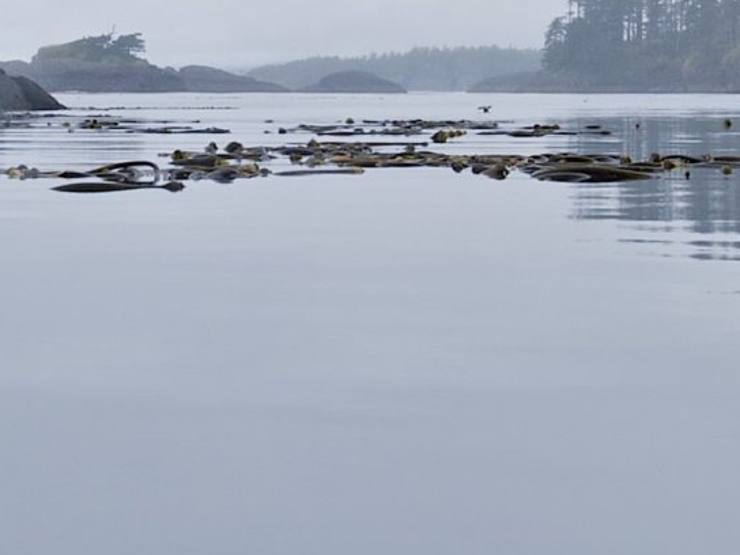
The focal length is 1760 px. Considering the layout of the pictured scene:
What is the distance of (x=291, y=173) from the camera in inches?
1701

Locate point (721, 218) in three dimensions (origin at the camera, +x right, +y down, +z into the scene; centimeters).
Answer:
(574, -97, 2945)

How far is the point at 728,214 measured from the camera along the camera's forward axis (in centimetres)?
3029

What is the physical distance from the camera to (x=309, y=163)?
47.9m

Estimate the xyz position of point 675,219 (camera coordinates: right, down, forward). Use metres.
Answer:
(4.96, -0.94, 29.22)

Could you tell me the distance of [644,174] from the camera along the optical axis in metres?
41.9

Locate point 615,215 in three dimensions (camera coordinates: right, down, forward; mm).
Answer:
(4158, -1055, 30402)

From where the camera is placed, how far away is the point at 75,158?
52.9m

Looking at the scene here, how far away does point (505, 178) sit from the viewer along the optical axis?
4130cm

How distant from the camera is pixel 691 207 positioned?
31895 millimetres

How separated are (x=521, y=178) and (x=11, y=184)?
11.8 metres

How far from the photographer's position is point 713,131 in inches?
3035

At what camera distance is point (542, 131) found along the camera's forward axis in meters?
75.0
